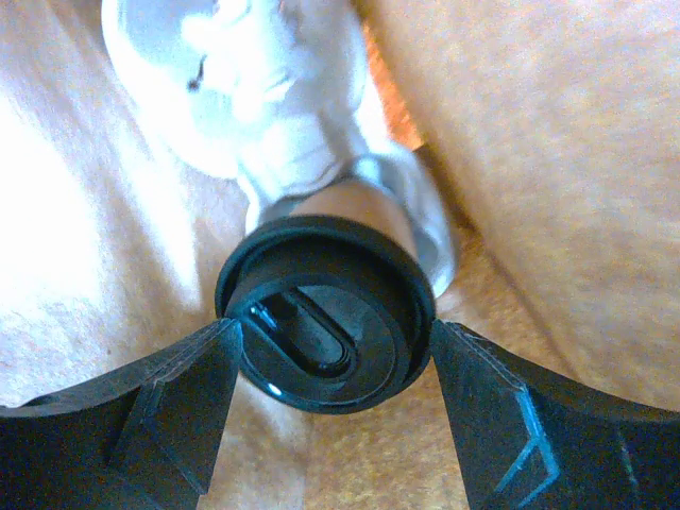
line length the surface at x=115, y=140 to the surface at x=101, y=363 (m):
0.142
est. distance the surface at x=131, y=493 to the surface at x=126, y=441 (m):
0.010
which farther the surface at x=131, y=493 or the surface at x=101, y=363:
surface at x=101, y=363
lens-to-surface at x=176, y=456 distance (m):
0.092
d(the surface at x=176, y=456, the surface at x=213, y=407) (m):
0.025
